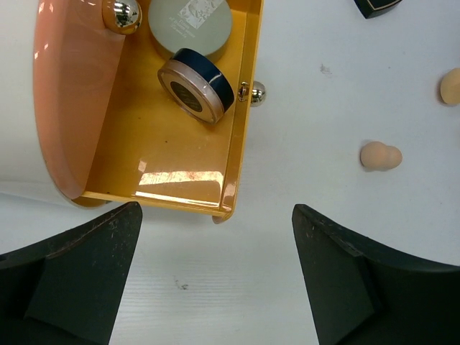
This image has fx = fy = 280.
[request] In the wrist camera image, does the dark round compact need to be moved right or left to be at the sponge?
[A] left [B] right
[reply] B
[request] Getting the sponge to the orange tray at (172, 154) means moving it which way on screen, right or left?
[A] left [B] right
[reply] A
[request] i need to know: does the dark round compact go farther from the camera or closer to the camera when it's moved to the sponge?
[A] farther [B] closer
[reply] A
